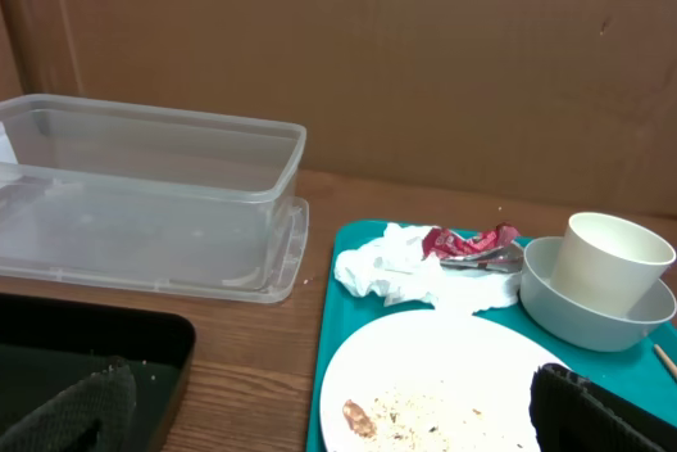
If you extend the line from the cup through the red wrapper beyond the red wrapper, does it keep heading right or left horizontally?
Left

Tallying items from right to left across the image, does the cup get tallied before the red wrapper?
Yes

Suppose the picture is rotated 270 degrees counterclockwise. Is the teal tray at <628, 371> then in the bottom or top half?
Bottom

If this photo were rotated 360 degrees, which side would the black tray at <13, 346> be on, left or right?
Left

